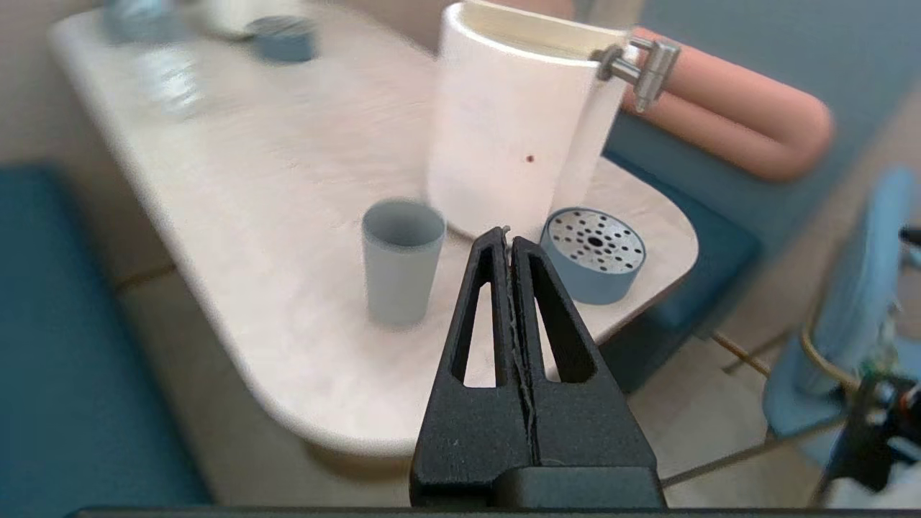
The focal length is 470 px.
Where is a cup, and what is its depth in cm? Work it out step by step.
Location: (404, 225)
Opposite edges: (380, 322), (410, 199)
Apparent size = √((410 - 380)² + (322 - 199)²) = 127 px
Actual size ≈ 12.7 cm
Distance = focal length × actual size / apparent size = 470 × 12.7 / 127 = 47.0 cm
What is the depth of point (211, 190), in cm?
60.8
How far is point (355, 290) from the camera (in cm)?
51.3
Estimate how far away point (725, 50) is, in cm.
120.5
